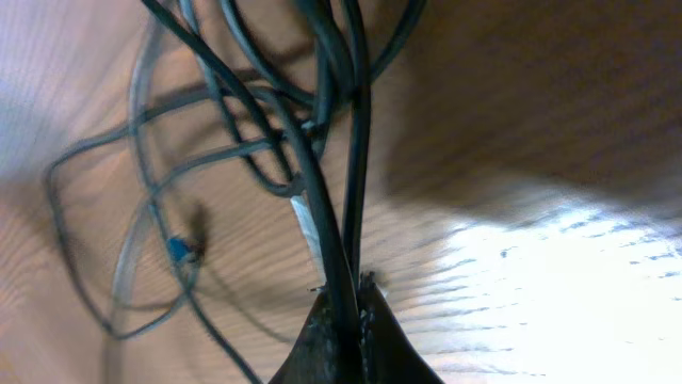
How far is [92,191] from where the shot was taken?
23.4 cm

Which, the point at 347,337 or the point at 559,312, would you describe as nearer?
the point at 347,337

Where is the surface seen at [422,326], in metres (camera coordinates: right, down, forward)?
(0.032, 0.052, 0.132)

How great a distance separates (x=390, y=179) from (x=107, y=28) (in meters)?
0.157

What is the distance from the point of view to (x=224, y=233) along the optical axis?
174mm

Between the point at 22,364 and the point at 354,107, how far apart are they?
32.71 inches

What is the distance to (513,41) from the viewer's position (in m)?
0.086

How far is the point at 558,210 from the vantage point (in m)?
0.094

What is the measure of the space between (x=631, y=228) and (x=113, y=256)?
29.4cm

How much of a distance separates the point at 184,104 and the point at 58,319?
1.291 feet

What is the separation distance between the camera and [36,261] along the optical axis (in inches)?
14.03

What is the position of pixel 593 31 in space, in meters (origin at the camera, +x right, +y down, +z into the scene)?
(0.058, -0.036, 0.078)

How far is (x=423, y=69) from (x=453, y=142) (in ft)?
0.074

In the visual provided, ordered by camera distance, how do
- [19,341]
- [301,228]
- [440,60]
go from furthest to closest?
1. [19,341]
2. [301,228]
3. [440,60]

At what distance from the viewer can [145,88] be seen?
166 millimetres

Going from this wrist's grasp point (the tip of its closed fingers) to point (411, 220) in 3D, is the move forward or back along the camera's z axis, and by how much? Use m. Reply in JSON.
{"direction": "forward", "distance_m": 0.023}

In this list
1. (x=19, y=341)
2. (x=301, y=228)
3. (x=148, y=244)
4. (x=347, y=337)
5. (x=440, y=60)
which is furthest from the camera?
(x=19, y=341)

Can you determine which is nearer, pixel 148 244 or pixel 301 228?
pixel 301 228

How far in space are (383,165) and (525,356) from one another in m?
0.079

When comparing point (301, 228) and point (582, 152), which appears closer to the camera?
point (582, 152)

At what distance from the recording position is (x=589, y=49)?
0.079 m

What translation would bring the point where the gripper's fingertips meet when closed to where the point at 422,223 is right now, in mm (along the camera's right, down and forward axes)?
(29, -24, 21)

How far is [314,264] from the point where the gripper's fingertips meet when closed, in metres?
0.055

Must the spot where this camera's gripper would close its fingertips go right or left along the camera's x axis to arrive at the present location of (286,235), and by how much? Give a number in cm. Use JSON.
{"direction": "left", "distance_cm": 2.2}

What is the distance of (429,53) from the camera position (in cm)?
9.7

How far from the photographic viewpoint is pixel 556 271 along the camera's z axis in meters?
0.100

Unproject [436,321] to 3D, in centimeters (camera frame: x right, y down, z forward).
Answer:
(3.6, 4.8, 12.8)
